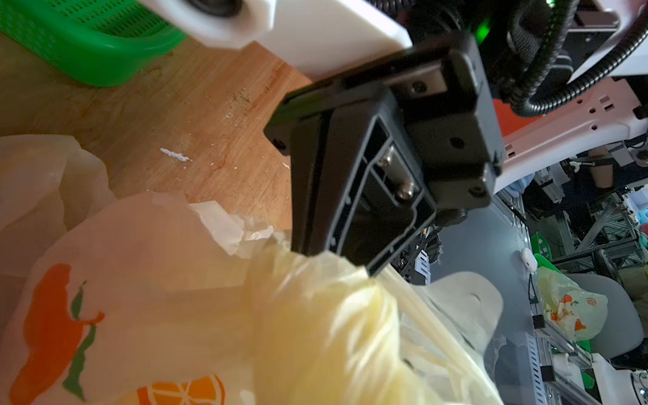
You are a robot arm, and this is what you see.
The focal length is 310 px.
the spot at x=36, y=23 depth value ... 245 millimetres
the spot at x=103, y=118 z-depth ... 319 millimetres
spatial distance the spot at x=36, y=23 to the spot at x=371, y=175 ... 286 millimetres
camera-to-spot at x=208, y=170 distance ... 362 millimetres
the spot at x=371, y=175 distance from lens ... 130 millimetres
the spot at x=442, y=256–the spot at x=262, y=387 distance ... 568 millimetres
